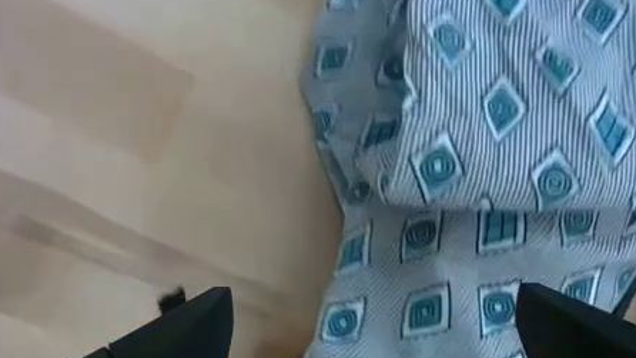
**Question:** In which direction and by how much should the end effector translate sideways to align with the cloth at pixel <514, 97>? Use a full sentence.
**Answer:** To be in line with the cloth at pixel <514, 97>, the fingertips should slide 5.0 cm right.

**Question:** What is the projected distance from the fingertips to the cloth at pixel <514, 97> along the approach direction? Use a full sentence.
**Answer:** In the gripper's forward direction, the gap from the tips to the cloth at pixel <514, 97> measures 7.3 cm.

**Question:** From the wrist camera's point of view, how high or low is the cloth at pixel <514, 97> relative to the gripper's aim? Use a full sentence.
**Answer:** The TCP, moving up or down in the tool frame to center on the cloth at pixel <514, 97>, needs to go 4.4 cm up.

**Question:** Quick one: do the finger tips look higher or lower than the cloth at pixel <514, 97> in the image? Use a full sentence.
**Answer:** In the image, the finger tips appear lower than the cloth at pixel <514, 97>.

